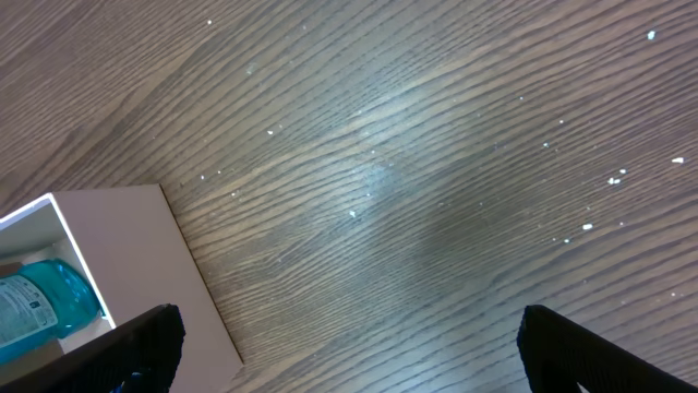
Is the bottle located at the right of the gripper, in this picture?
Nope
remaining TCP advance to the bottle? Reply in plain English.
Looks like 6.6 inches.
